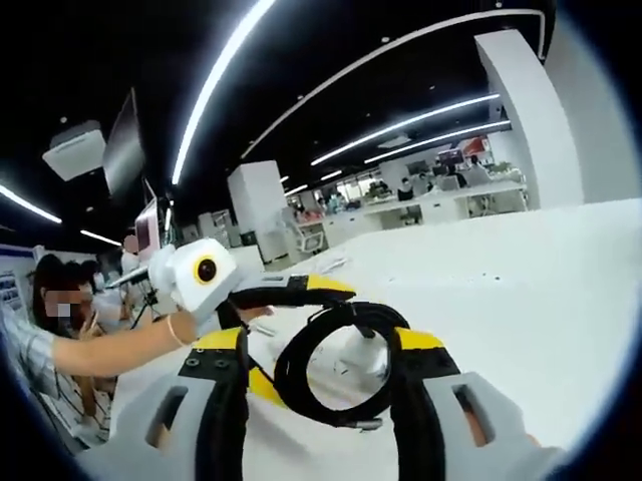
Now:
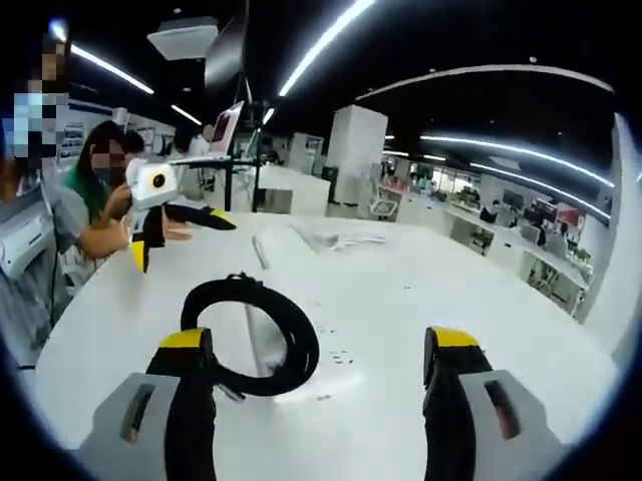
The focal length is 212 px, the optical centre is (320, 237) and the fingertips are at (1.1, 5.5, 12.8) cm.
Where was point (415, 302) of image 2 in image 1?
[408, 283]
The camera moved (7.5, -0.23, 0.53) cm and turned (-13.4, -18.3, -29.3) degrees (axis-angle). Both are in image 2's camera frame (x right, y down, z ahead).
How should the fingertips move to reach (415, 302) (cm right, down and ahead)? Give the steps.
Same point in image 1: (408, 283)
Lens distortion: too large to triangulate
Depth ≈ 33.6 cm
Right of the camera ≈ 16.9 cm
Down from the camera ≈ 11.4 cm
From the fingertips = (right, down, depth) − fingertips = (16.9, 11.4, 33.6) − (1.1, 5.5, 12.8) = (15.8, 5.9, 20.8) cm
Would the fingertips close on that exact spot? no
